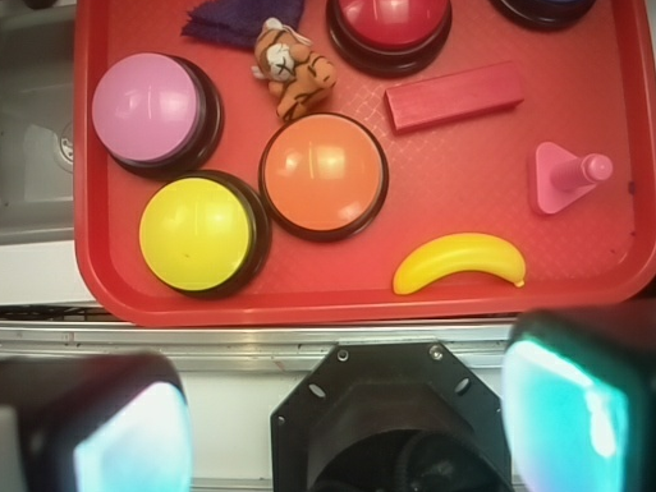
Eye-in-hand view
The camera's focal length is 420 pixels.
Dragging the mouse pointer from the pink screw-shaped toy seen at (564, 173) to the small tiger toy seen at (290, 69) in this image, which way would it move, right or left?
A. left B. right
A. left
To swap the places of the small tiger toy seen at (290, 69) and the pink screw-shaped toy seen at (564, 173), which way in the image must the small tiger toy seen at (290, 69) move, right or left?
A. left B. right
B. right
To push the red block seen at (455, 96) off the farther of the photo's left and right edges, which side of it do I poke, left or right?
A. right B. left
A. right
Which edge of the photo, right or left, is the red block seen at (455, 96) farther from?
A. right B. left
B. left
